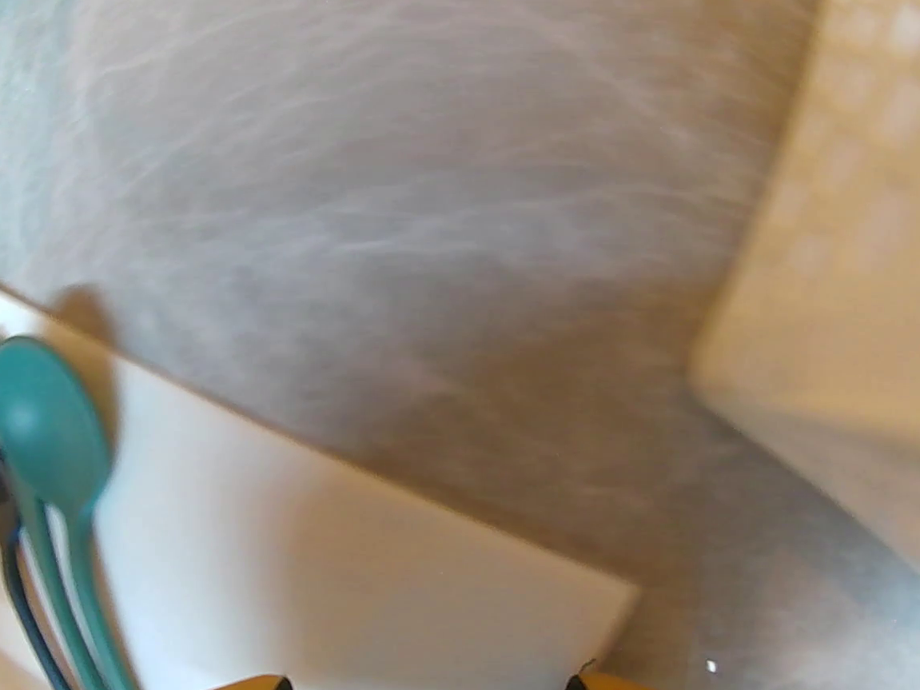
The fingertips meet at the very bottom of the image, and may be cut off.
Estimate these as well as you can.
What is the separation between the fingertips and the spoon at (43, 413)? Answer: 104 mm
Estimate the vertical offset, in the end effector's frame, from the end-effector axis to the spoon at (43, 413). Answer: 39 mm up
